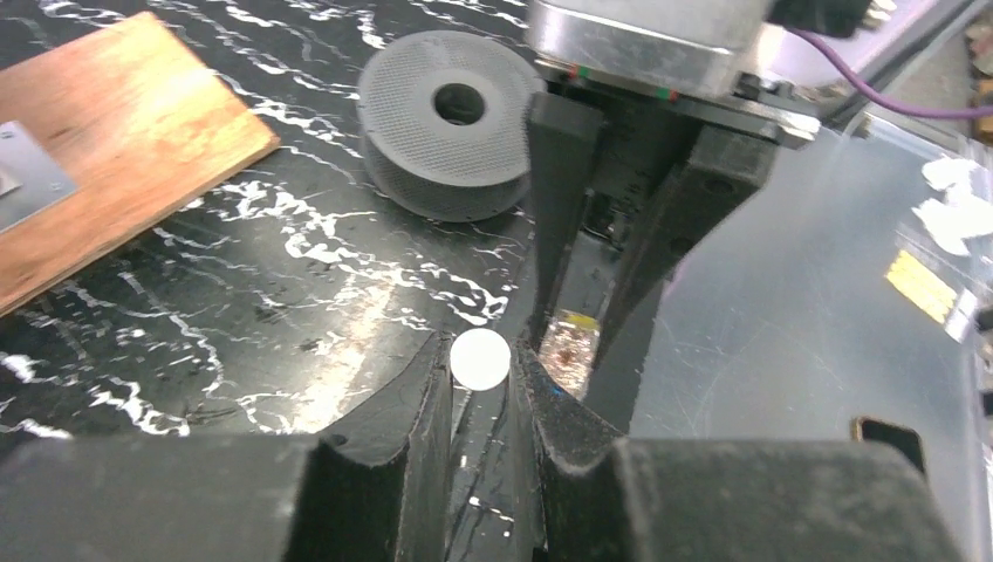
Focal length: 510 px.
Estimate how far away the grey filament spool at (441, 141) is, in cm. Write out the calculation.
True span ≈ 20.2 cm
Edges: (429, 217), (459, 33)
Span in pixels = sqrt((459 - 429)^2 + (217 - 33)^2) = 186 px
Distance from the camera = focal length * true span / span in pixels = 510 * 20.2 / 186 = 55.4 cm
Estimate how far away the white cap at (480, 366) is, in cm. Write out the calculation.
True span ≈ 1.6 cm
Edges: (480, 328), (480, 390)
Span in pixels = 390 - 328 = 62 px
Distance from the camera = focal length * true span / span in pixels = 510 * 1.6 / 62 = 13.2 cm
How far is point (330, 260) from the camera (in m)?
0.484
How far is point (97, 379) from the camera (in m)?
0.405
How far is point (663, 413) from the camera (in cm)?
48.5
